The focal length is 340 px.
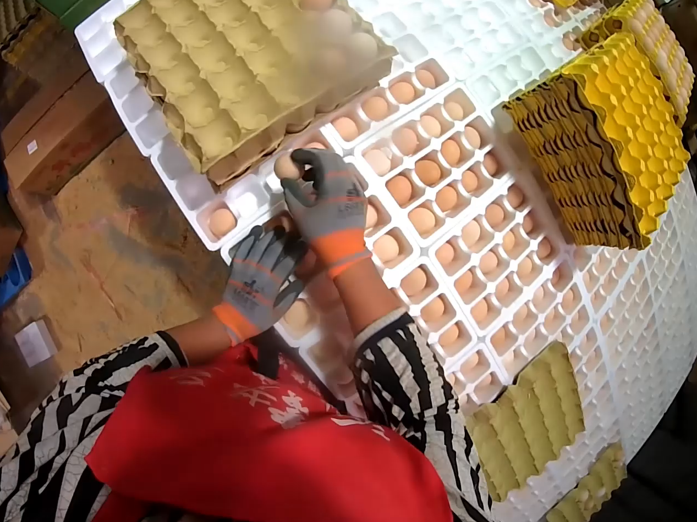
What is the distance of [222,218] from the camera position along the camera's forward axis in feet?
1.559

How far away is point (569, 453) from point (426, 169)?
2.632ft

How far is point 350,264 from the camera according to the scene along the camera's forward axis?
373mm

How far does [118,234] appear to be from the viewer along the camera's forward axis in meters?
1.172

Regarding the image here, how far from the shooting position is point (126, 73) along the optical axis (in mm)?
411

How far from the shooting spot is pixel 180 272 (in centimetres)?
124.8

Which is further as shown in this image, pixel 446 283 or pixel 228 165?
pixel 446 283

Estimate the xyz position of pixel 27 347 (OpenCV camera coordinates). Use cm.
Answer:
(-154.6, 47.1, 104.1)

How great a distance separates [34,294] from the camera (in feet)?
3.631

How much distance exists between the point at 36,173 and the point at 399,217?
1.356 meters

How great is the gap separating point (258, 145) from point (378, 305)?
24.1cm

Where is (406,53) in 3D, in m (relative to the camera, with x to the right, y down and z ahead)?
(0.113, -0.371, 0.520)

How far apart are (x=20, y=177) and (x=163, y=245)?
70.1 cm

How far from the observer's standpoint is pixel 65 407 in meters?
0.194

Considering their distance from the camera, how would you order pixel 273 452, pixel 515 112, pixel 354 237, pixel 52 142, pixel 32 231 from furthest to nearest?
pixel 32 231 → pixel 52 142 → pixel 515 112 → pixel 354 237 → pixel 273 452

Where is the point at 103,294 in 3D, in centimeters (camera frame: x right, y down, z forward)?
(-104.6, 16.3, 117.1)

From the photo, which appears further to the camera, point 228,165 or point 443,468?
point 228,165

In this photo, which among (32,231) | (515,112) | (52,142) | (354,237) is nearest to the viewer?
(354,237)

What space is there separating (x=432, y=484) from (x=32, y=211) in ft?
5.982

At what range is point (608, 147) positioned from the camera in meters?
0.340

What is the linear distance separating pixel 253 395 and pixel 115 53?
0.596m

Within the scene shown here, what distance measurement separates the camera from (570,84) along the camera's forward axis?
1.094 ft

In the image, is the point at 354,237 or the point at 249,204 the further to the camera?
the point at 249,204
